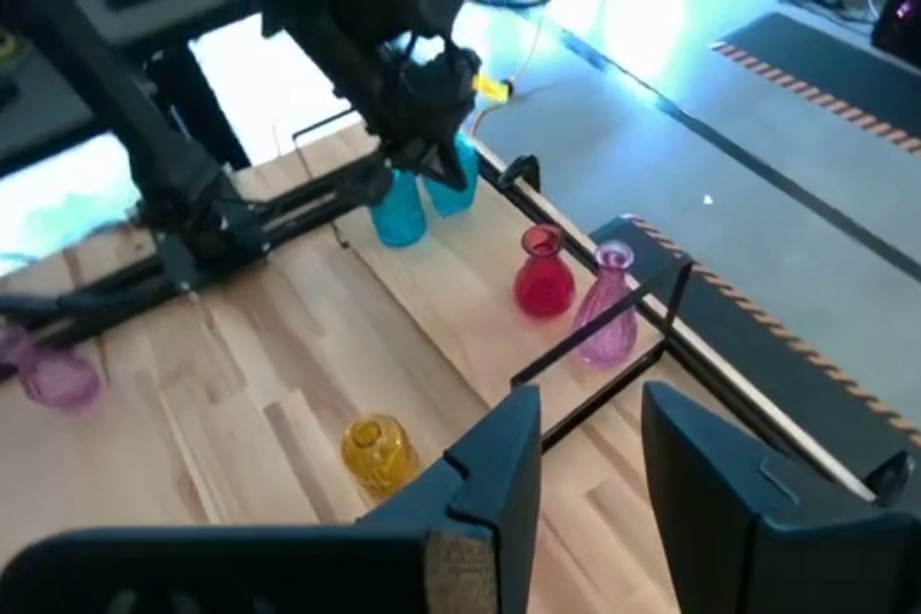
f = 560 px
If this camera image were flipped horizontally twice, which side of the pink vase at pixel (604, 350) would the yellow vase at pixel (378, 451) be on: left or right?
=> Left.
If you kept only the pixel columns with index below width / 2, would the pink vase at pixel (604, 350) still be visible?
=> No.
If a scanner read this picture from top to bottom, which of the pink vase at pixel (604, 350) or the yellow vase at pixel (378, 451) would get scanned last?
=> The yellow vase.
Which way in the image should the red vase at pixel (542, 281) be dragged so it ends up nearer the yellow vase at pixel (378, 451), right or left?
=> Left.
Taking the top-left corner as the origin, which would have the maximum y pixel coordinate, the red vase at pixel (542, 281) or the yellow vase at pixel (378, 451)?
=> The yellow vase.
